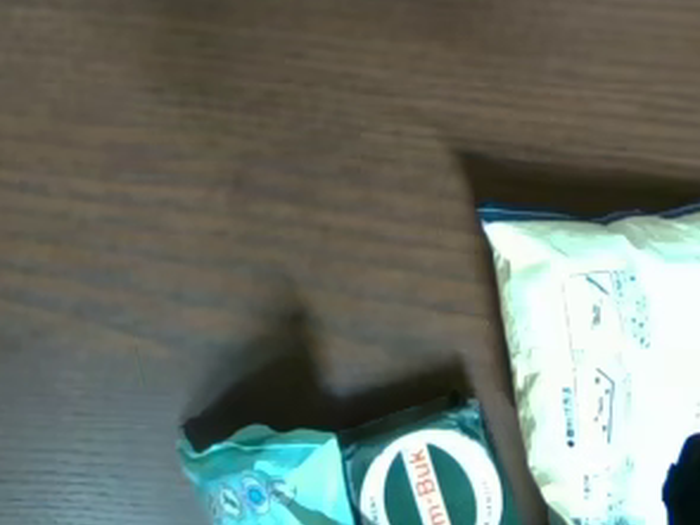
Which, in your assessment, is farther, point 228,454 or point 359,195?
point 359,195

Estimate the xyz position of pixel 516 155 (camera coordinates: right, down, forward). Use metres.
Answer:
(0.071, -0.047, 0.339)

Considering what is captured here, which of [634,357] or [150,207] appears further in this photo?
[150,207]

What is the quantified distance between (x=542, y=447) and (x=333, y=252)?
4.31 inches

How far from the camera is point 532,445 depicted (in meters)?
0.292

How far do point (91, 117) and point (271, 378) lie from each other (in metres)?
0.130

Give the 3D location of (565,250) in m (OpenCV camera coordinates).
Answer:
(0.076, -0.005, 0.283)

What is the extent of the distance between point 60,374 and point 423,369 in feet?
0.487

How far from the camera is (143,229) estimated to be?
310mm

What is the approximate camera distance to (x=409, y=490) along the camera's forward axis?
30.6cm

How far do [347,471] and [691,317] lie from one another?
0.140m

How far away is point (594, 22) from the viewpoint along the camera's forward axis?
34.6 centimetres

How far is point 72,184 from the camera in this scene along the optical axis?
0.305m

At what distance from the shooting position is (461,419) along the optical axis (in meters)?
0.310

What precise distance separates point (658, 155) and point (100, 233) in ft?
0.802

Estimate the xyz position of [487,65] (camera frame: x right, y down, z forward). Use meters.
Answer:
(0.059, -0.086, 0.337)

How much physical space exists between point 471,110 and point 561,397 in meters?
0.127

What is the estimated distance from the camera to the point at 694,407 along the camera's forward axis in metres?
0.302

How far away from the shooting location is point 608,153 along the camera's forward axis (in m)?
0.346

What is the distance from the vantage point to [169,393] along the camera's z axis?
31.2cm

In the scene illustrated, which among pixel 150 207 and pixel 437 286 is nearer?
pixel 150 207
